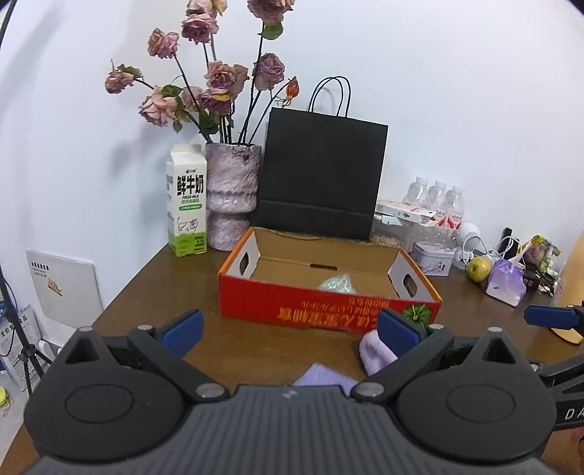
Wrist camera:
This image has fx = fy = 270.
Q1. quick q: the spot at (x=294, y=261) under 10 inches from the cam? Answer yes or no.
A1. No

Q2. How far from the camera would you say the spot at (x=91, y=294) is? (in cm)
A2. 77.0 centimeters

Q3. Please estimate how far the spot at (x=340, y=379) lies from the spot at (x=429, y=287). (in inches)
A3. 8.6 inches

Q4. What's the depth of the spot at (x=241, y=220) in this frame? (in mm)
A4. 595 millimeters

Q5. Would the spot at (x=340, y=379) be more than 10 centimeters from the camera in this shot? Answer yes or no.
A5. Yes

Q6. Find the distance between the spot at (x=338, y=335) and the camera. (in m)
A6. 0.373 meters

